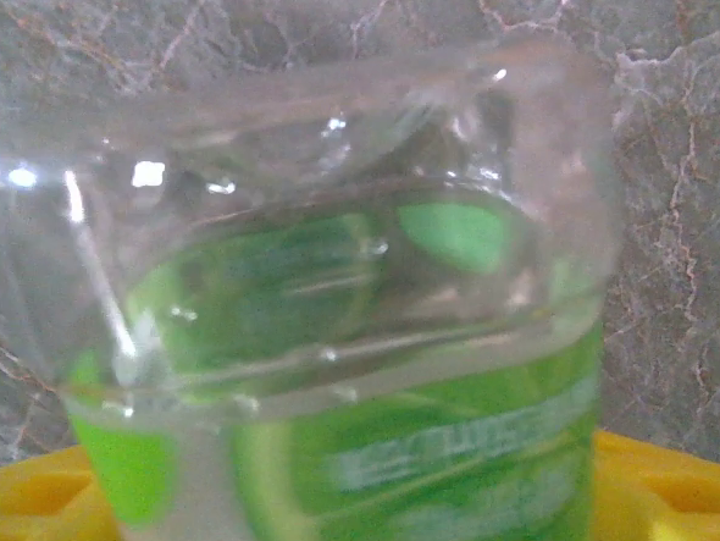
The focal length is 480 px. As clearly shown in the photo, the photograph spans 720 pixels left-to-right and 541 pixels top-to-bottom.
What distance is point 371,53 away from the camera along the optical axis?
0.08 metres

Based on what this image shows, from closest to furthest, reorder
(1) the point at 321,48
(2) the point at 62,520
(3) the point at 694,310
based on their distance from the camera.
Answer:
(2) the point at 62,520 → (1) the point at 321,48 → (3) the point at 694,310

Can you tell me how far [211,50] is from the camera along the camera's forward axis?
0.08 m

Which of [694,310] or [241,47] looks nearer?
[241,47]

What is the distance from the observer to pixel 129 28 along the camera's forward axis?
0.248ft

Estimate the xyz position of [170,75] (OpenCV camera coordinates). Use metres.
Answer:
(-0.032, -0.032, 0.079)

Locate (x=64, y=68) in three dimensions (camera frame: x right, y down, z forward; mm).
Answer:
(-48, -33, 76)

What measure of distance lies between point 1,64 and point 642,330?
0.14 metres

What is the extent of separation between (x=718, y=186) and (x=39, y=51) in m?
0.13

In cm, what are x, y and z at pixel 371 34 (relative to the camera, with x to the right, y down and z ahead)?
(0.2, -4.0, 8.0)

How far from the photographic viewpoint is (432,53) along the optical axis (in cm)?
8.3

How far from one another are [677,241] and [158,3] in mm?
111

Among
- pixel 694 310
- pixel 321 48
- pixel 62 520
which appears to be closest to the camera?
pixel 62 520

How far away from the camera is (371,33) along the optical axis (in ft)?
0.26

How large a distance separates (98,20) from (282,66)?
29mm

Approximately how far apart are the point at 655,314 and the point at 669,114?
1.75 inches

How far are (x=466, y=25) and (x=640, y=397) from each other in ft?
0.32

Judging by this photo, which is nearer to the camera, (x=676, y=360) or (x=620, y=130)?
(x=620, y=130)

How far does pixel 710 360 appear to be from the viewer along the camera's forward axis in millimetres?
115

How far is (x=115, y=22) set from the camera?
75 millimetres

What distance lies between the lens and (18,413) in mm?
97

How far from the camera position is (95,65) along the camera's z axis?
0.08 meters

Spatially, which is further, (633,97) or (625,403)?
(625,403)
